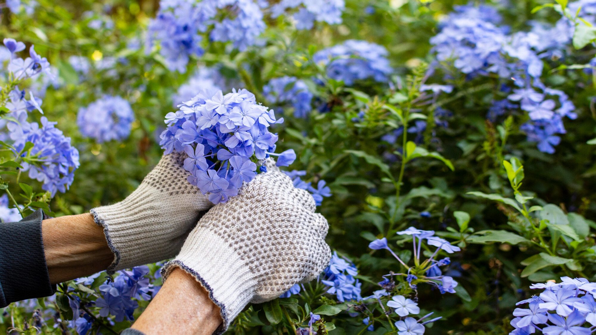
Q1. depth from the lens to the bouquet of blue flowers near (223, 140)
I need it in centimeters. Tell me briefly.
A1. Its depth is about 52.9cm.

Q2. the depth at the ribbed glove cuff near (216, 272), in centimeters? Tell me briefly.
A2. It's 49.4cm away.

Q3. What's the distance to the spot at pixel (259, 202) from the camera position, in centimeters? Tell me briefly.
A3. Approximately 53.3cm.

